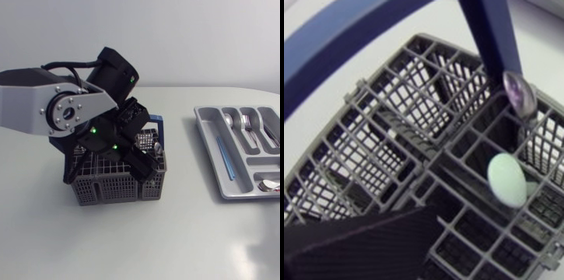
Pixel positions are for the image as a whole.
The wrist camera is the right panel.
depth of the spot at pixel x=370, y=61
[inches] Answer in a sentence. The camera is 14.7 inches from the spot at pixel x=370, y=61.
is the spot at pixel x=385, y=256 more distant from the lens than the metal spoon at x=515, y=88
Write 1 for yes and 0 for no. 0
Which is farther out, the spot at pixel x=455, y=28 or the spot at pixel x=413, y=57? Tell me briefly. Looks like the spot at pixel x=455, y=28.
